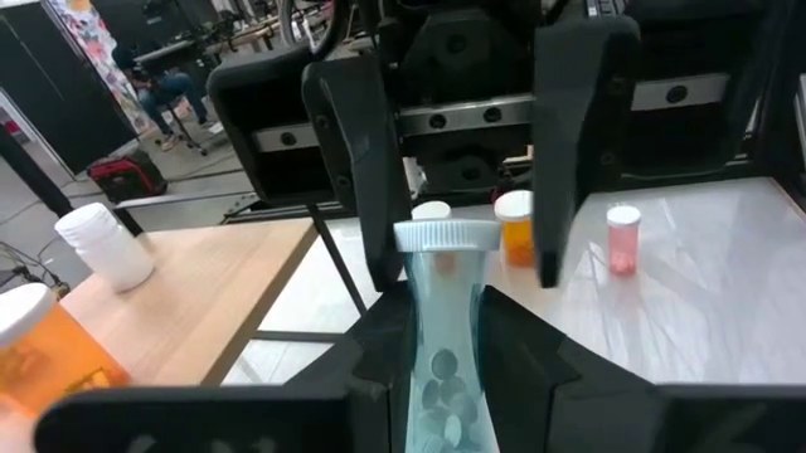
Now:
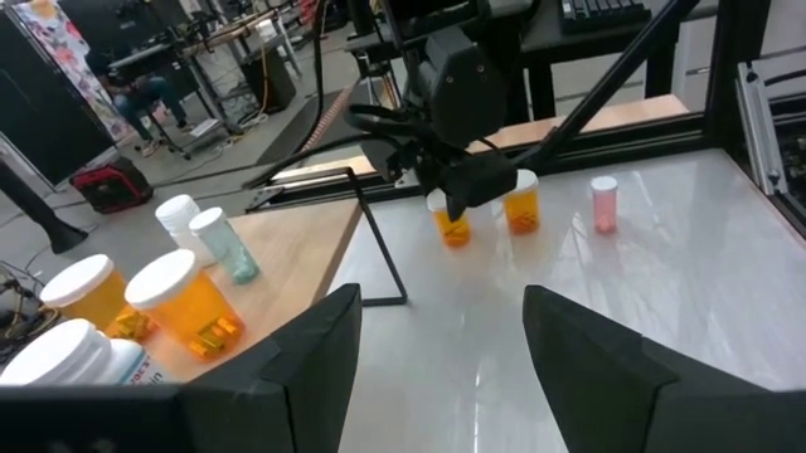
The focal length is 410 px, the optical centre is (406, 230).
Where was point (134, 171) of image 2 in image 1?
[149, 165]
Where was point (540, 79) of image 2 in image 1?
hidden
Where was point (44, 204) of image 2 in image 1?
[61, 193]
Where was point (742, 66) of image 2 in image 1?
[803, 78]
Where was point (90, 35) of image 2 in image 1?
[116, 30]
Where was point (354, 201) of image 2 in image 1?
[308, 222]
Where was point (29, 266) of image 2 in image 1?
[41, 253]
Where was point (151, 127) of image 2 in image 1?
[172, 122]
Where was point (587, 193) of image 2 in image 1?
[603, 225]
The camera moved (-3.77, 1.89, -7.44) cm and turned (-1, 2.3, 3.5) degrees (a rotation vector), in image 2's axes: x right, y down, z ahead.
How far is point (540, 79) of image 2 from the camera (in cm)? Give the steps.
In image 1: hidden, so can't triangulate
Estimated depth ≈ 114.4 cm
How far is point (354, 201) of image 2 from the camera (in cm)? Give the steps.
In image 1: (308, 222)
Lens distortion: small
Corrected for the turn = (308, 222) rotated by (1, -2.3, -3.5) degrees = (290, 221)
Parallax in x = 290 − 354 = -64 px
Pixels from centre = 290 − 406 = -116 px
Depth = (focal length × move right − pixels from centre × move ahead) ÷ parallax = (410 × (-3.77) − (-116) × (-7.44)) ÷ (-64) = (-1545.7 − 863.04) ÷ (-64) = -2408.74 ÷ (-64) = 37.6 cm
